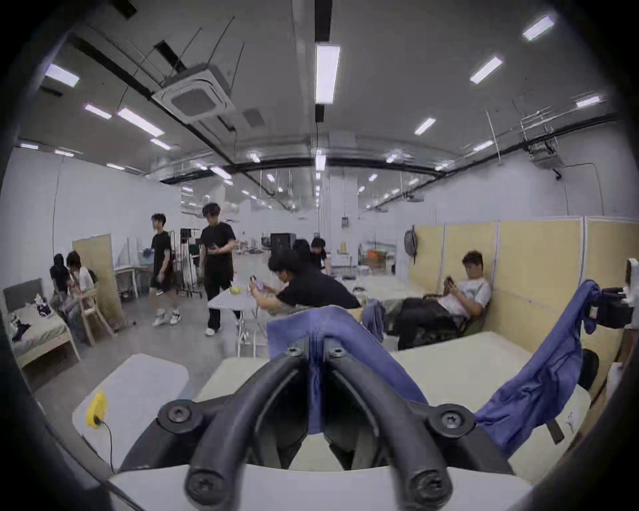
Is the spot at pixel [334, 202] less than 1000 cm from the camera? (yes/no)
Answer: Yes
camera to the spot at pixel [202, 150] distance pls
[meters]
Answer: Around 5.81 m
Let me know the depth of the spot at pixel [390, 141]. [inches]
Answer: Around 263 in
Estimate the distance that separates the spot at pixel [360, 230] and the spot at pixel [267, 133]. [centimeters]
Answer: Around 517 cm
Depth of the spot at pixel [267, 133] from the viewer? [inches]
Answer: Around 236 in
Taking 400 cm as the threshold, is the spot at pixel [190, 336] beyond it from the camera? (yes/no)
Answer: No
